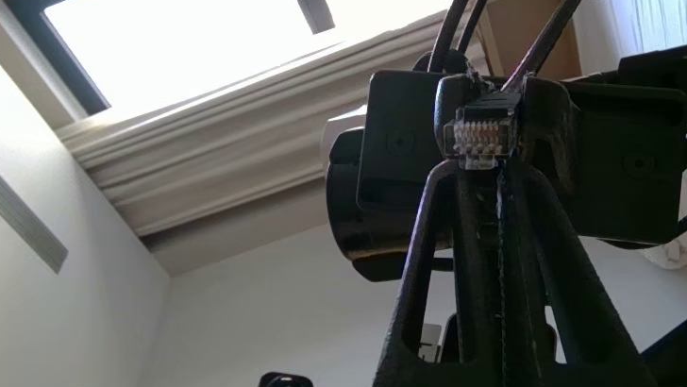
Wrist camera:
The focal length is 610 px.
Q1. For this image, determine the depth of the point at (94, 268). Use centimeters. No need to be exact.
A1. approximately 259 cm

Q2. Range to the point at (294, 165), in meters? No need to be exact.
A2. approximately 2.78 m

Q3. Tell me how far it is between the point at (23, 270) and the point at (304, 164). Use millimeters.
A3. approximately 1116 mm

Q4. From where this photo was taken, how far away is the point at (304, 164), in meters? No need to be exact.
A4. approximately 2.78 m

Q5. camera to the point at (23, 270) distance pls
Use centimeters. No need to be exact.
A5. approximately 222 cm

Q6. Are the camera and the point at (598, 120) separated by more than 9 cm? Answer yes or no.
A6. yes

